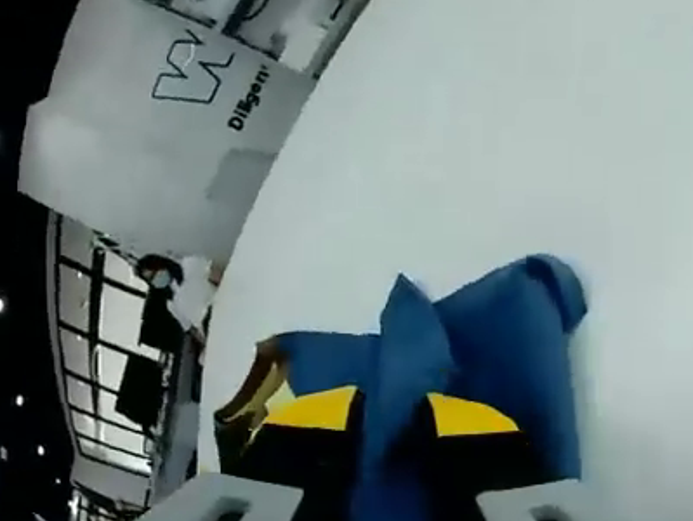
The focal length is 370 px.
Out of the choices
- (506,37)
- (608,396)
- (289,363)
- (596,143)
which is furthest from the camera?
(289,363)

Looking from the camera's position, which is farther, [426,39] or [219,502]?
[426,39]

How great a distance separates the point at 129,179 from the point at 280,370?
2.598 metres

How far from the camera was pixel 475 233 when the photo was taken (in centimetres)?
17.5

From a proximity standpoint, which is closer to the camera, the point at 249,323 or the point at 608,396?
the point at 608,396

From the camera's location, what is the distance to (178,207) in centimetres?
246.8

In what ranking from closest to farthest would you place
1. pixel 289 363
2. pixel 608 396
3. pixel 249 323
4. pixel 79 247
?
pixel 608 396, pixel 289 363, pixel 249 323, pixel 79 247

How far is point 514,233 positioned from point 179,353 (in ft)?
8.356

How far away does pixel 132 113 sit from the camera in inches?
84.21

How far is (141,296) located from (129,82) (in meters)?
2.243

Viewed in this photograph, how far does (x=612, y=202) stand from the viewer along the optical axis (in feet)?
0.353

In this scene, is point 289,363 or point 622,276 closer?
point 622,276

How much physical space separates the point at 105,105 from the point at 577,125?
286.2 centimetres

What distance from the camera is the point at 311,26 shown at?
1.601m

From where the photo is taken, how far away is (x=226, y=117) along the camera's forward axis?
2.318 meters

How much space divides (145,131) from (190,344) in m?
1.506

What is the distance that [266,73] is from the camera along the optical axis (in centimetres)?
219.8

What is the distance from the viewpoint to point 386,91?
371 mm

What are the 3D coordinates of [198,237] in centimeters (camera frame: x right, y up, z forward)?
(-110.8, 15.6, 259.1)

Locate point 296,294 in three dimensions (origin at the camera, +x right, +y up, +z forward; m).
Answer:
(-0.055, -0.037, 0.396)

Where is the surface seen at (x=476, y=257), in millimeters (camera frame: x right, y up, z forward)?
(62, 1, 169)

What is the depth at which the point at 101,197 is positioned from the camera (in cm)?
229.6

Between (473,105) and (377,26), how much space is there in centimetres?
44.7
